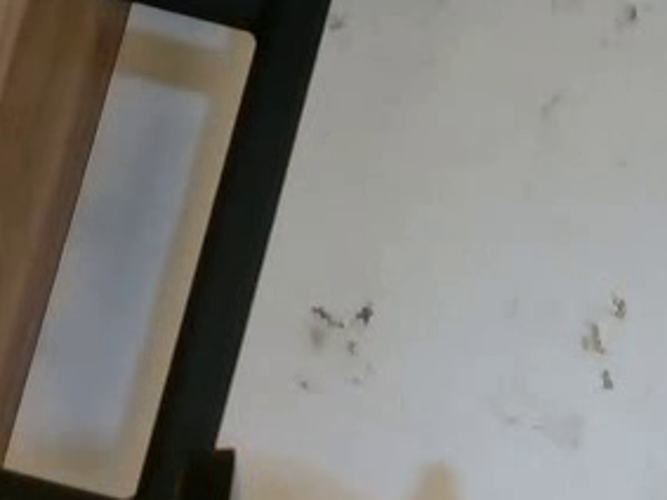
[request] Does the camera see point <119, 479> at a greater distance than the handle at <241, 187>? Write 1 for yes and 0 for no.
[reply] 1
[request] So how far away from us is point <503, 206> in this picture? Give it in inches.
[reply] 15.8 inches.
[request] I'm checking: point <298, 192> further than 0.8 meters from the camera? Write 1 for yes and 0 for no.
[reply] 0
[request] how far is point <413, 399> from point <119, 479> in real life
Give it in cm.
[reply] 8.4 centimeters.
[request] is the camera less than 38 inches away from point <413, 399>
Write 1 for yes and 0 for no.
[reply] 1
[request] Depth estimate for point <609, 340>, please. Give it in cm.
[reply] 39.6 centimeters.
